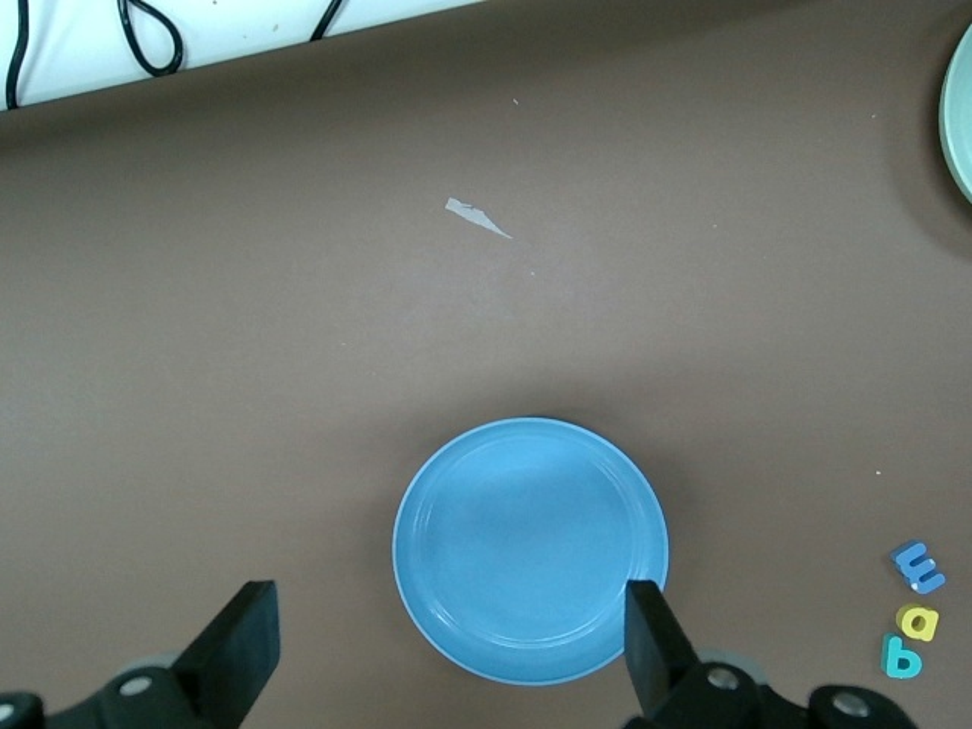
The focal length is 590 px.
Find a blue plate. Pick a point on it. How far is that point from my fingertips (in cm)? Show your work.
Where the fingertips would meet: pixel (453, 593), depth: about 16.4 cm
Blue plate: pixel (527, 523), depth: about 44.0 cm
Ahead = object depth - fingertip depth = 44.0 - 16.4 = 27.6 cm
Right of the fingertips: about 3.8 cm
Down from the fingertips: about 5.2 cm
Total distance = sqrt(ahead^2 + right^2 + down^2) = sqrt(27.6^2 + 3.8^2 + 5.2^2) = 28.3 cm
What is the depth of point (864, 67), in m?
0.42
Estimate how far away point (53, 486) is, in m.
0.46
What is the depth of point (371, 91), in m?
0.43
